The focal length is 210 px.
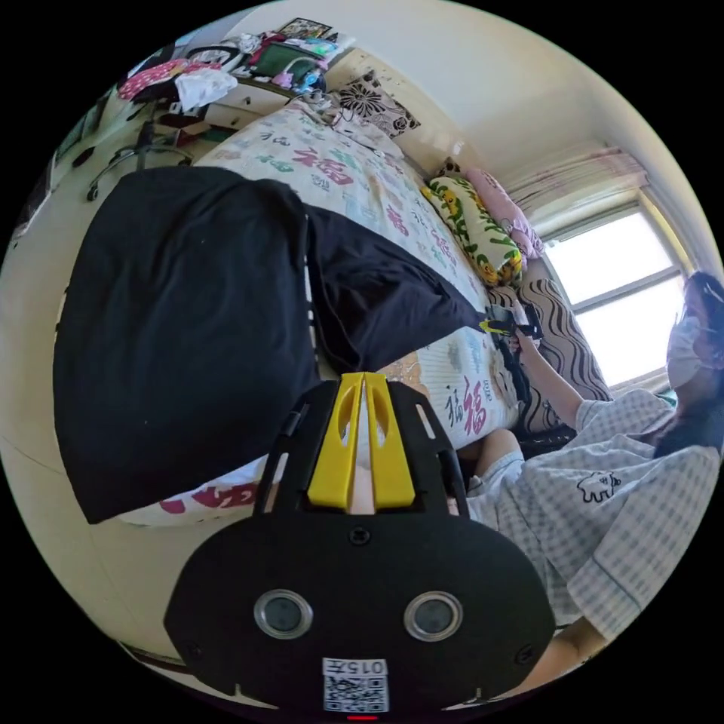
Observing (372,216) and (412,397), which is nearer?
(412,397)

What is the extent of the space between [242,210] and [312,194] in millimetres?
302

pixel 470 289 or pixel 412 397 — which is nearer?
pixel 412 397

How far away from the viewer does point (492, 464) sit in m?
0.52

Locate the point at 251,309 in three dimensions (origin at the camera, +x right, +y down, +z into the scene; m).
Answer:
(-0.086, -0.045, 0.141)

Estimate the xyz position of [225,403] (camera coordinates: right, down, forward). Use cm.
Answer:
(-9.1, 2.2, 11.9)

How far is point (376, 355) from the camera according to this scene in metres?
0.33

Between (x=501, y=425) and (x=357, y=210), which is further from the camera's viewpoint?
(x=501, y=425)

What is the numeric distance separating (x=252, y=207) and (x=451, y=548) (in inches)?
10.17

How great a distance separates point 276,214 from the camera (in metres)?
0.16

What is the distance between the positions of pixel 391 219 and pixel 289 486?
0.69 m

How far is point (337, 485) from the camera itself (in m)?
0.06

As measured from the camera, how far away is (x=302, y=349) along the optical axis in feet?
0.60

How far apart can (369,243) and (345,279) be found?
5.60 inches

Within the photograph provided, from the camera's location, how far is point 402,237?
0.55 metres

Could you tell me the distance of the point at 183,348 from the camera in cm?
9.9

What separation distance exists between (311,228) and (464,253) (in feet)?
4.04

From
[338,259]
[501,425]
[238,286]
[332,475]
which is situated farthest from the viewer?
[501,425]

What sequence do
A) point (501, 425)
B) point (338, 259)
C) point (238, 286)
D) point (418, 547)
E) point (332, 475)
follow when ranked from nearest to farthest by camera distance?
point (418, 547)
point (332, 475)
point (238, 286)
point (338, 259)
point (501, 425)

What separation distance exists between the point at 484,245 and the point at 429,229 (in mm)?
523

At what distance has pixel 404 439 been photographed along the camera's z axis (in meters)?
0.08

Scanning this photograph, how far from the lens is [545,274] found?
3.572ft

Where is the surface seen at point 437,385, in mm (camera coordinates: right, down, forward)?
(152, 33, 439)
